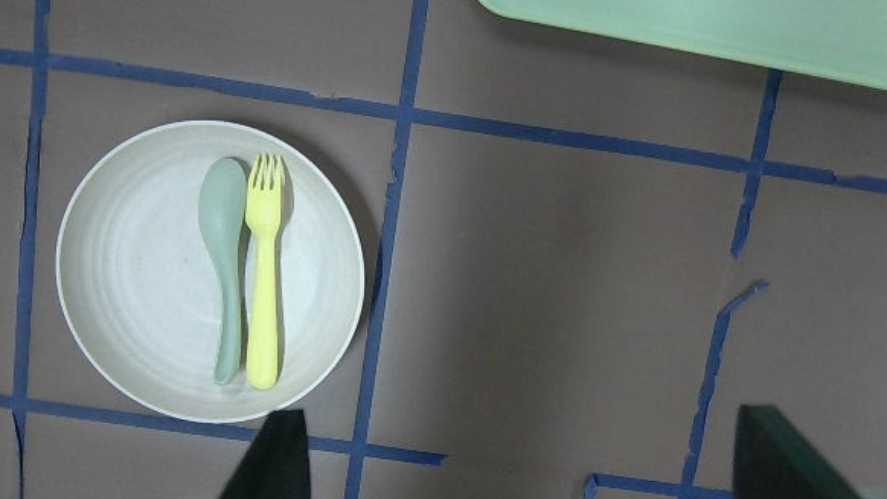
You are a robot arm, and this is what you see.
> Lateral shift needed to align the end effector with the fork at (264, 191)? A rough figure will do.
Should be 15 cm left.
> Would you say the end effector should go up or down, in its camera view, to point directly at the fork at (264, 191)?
Up in the wrist-cam view.
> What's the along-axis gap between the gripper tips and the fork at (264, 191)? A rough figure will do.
About 31 cm along the axis.
